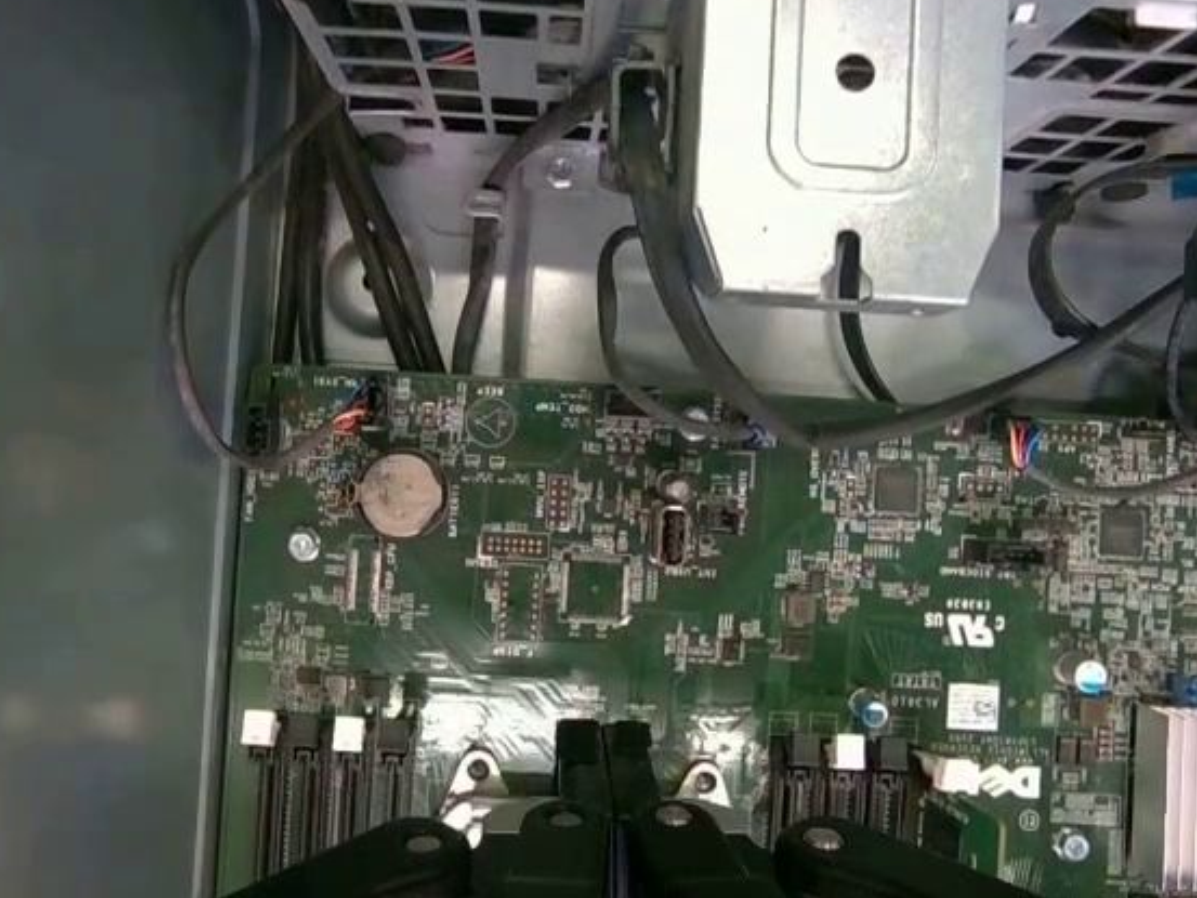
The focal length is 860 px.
Input: After rotating this photo by 180 degrees, is the metal cage near (840, 115) to the right or left of the round coin battery near (401, 490)?
Output: left
Input: If this photo were rotated 180 degrees, would the round coin battery near (401, 490) end up to the right or left of the metal cage near (840, 115)?
Output: right
Input: Pulled directly away from the camera, would the round coin battery near (401, 490) lead the way ahead of the metal cage near (840, 115)?
Output: yes
